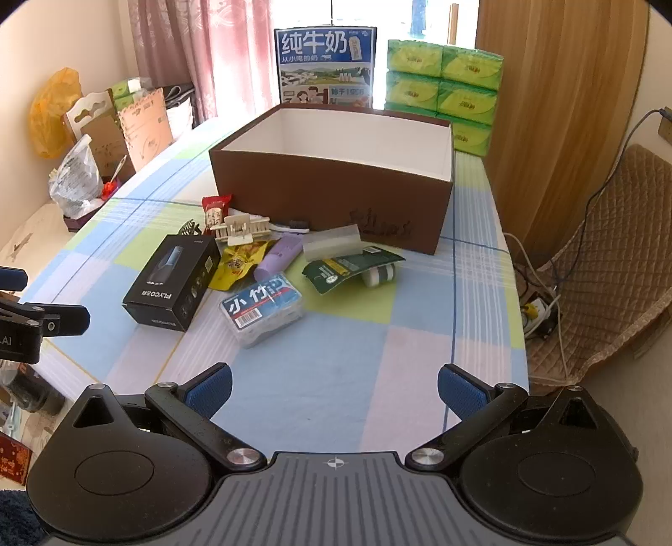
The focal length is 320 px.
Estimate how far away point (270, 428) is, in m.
0.27
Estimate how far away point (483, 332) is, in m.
0.33
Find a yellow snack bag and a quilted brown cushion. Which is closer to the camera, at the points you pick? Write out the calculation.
Yellow snack bag: at (236, 262), depth ~ 38.7 cm
Quilted brown cushion: at (600, 313), depth ~ 56.8 cm
Comparison: 38.7 < 56.8
Closer to the camera: yellow snack bag
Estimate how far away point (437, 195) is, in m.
0.35
